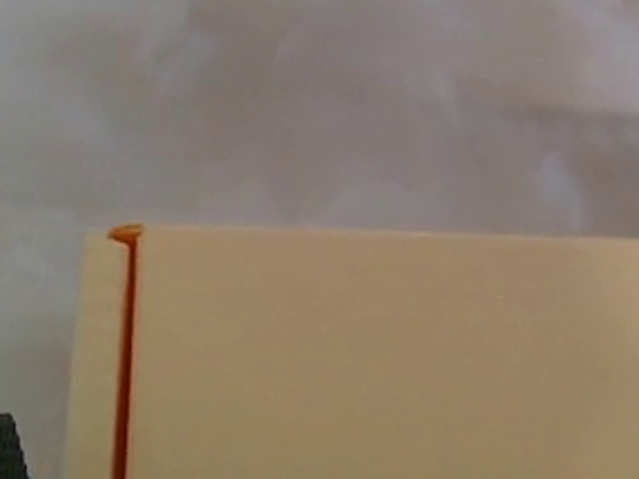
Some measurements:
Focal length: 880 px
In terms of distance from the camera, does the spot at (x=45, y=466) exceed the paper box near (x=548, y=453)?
Yes.
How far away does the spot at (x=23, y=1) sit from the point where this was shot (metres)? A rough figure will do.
0.17 metres.
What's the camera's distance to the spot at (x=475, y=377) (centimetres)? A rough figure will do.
12 centimetres.
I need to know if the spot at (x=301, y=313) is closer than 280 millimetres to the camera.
Yes.
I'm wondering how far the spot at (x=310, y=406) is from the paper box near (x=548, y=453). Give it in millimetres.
34 millimetres.
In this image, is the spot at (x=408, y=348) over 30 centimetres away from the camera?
No.
